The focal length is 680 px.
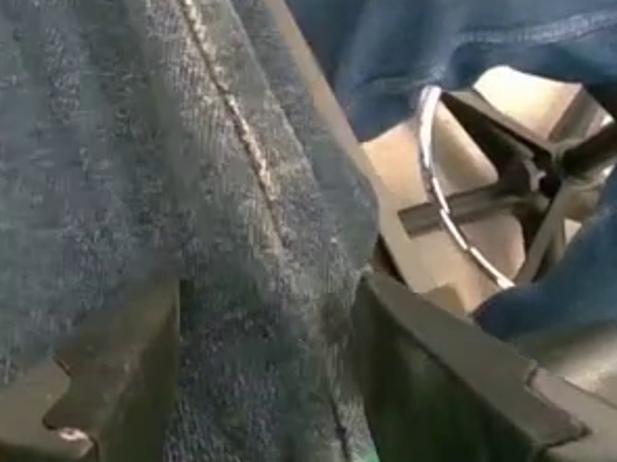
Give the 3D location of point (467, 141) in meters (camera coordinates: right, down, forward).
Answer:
(0.244, -0.144, 1.123)

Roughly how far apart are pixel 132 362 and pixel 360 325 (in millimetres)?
41

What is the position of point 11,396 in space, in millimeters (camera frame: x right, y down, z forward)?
(-29, 16, 64)

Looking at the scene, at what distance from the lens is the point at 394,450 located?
0.303ft

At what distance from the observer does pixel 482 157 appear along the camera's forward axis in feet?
3.662

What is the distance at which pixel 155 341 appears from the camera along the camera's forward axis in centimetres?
8.2

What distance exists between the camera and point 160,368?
0.276 ft

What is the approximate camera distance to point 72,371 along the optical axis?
70 mm

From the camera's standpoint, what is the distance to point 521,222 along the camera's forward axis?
105.8cm

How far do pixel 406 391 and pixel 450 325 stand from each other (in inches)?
0.40

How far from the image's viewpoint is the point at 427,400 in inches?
3.24

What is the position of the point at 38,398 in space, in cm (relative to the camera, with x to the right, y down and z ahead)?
(-2.6, 1.6, 6.4)

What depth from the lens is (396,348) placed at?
0.090 m

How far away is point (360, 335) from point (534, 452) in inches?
1.71

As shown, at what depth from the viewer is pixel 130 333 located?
3.17 inches
